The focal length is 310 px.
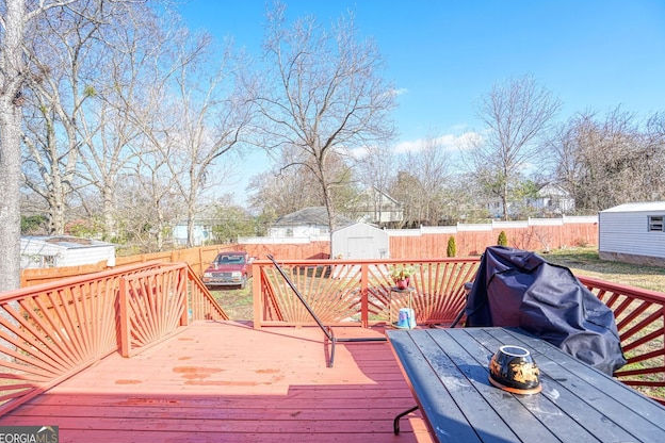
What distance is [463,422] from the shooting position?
107 centimetres

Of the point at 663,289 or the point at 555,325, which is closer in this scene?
the point at 555,325

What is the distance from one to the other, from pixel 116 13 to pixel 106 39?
0.69 meters

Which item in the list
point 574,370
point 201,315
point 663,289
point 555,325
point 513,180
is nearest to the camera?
point 574,370

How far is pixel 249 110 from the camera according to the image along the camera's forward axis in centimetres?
1566

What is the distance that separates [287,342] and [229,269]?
307 inches

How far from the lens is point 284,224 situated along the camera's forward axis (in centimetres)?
2144

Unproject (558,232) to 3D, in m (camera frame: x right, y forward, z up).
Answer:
(12.83, 17.60, -0.63)

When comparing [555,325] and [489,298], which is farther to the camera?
[489,298]

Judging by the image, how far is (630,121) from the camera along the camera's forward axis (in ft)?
61.3

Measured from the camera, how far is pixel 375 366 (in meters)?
2.79

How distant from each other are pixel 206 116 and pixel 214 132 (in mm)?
886

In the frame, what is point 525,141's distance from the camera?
71.3 ft

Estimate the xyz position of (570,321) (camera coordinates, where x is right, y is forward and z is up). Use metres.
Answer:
(1.43, 1.87, -0.60)

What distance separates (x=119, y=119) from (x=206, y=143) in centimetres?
405

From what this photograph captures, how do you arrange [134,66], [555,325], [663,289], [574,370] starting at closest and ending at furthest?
[574,370] → [555,325] → [663,289] → [134,66]

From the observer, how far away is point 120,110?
12.7 meters

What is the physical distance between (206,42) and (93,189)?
8.23 metres

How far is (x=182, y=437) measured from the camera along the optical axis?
1910 millimetres

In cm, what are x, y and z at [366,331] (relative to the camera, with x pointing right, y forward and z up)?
(39, 363, -129)

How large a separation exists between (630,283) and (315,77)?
13.6 metres

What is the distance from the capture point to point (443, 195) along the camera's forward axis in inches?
934

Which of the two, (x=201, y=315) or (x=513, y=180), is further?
(x=513, y=180)
